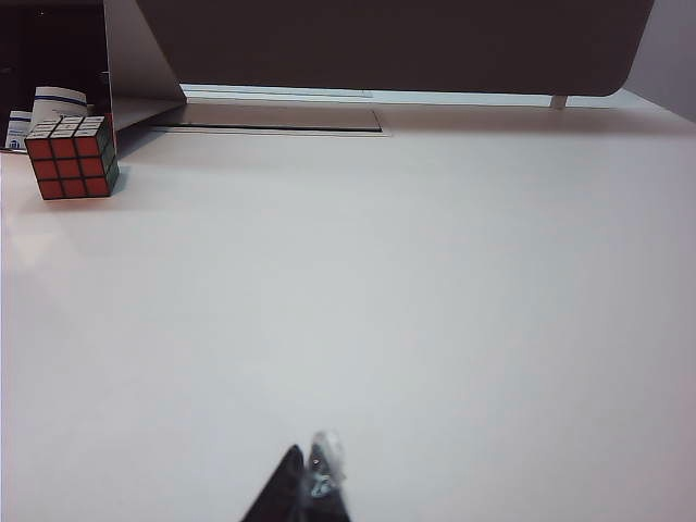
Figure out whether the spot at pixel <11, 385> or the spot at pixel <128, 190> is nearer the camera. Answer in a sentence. The spot at pixel <11, 385> is closest.
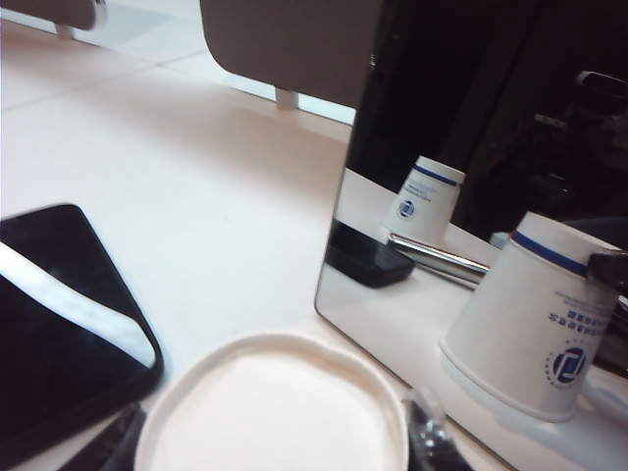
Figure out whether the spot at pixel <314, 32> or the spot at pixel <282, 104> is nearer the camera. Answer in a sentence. The spot at pixel <314, 32> is closest.
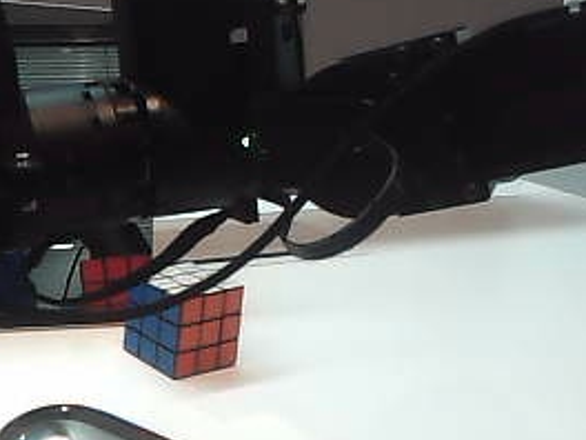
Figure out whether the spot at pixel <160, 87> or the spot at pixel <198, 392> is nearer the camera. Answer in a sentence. The spot at pixel <160, 87> is closest.
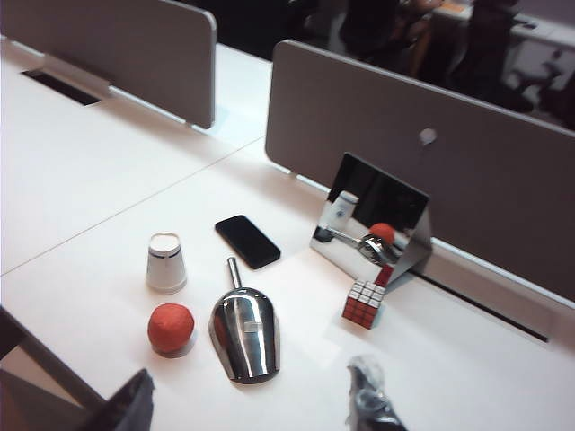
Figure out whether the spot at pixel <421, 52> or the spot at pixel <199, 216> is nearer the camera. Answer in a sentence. The spot at pixel <199, 216> is closest.
